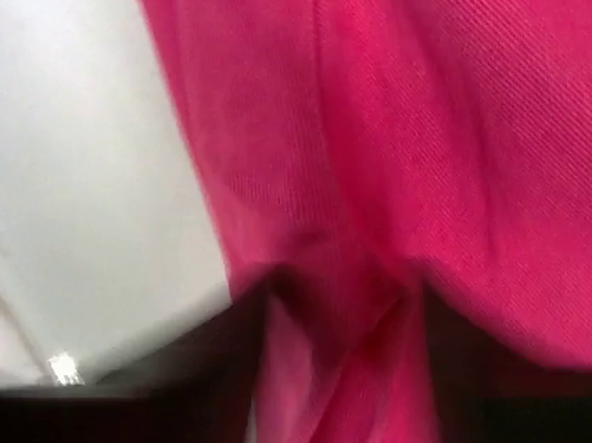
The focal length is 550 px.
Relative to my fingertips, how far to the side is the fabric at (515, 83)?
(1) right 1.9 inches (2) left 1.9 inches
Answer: (1) right 1.9 inches
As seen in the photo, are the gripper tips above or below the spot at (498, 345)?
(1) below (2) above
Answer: (2) above
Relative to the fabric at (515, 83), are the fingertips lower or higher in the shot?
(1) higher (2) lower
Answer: (2) lower
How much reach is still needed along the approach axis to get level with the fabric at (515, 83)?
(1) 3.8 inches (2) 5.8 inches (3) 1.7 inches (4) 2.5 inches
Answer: (3) 1.7 inches
